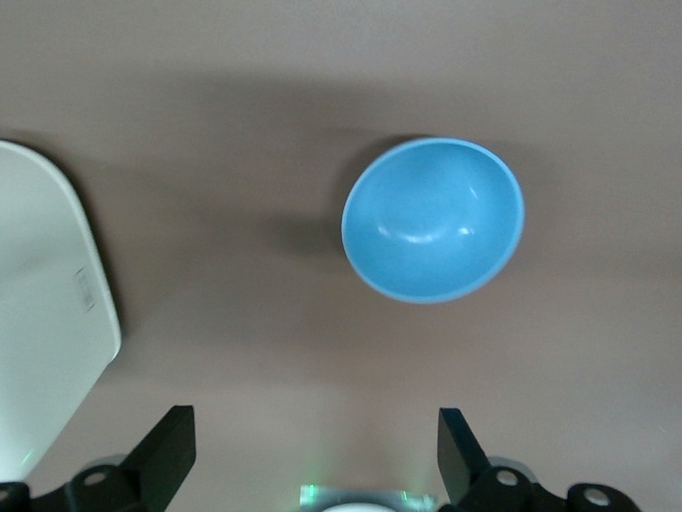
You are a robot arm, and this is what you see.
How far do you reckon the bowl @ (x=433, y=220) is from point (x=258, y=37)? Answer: 19.4 cm
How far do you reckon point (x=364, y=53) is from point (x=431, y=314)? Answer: 24.9 cm
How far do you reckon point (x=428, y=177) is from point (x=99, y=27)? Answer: 26.1 cm
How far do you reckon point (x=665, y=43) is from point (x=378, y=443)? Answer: 48.9 cm
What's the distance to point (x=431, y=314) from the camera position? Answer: 42.0 cm
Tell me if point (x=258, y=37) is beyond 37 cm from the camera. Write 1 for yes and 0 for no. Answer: 0
